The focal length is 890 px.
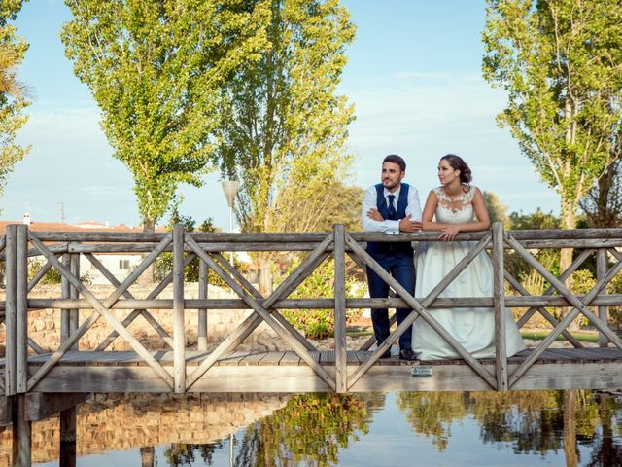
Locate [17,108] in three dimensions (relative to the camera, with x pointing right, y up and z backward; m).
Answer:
(-9.21, 3.91, -27.91)

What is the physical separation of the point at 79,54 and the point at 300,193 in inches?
337

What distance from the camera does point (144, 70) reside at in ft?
84.8

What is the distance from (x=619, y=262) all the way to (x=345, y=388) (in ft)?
8.77

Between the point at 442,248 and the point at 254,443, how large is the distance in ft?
12.9

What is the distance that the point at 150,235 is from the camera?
7699mm

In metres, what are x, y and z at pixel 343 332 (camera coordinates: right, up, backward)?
(0.28, -0.85, -7.64)

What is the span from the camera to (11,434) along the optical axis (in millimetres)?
11602

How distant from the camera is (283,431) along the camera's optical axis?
11.3 metres

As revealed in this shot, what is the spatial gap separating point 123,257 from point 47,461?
2076 inches

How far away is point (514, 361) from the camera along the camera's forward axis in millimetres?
7879

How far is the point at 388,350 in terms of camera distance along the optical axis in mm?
8469

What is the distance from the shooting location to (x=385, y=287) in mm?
7930

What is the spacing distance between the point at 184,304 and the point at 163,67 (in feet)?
64.0

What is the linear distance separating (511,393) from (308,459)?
7.06 m

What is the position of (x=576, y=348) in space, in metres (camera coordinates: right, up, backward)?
(2.67, -1.16, -8.96)

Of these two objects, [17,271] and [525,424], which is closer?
[17,271]

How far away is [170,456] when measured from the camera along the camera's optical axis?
32.4 ft

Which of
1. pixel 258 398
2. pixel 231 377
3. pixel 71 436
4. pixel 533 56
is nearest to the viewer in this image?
pixel 231 377

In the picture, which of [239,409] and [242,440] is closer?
[242,440]

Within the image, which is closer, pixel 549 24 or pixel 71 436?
pixel 71 436

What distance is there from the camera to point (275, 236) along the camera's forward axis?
7.69 m

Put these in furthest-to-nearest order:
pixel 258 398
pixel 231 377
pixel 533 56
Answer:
pixel 533 56 > pixel 258 398 > pixel 231 377
